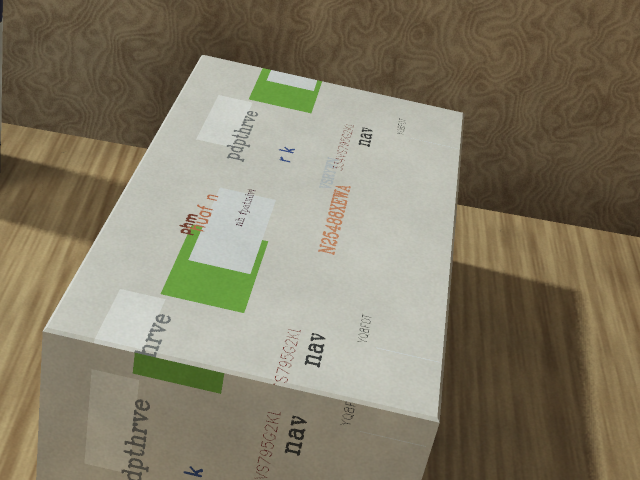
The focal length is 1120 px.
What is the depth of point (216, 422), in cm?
28.1
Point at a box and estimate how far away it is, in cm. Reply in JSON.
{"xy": [262, 292], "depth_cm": 29.9}
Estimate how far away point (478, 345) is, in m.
0.40
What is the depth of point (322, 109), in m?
0.39
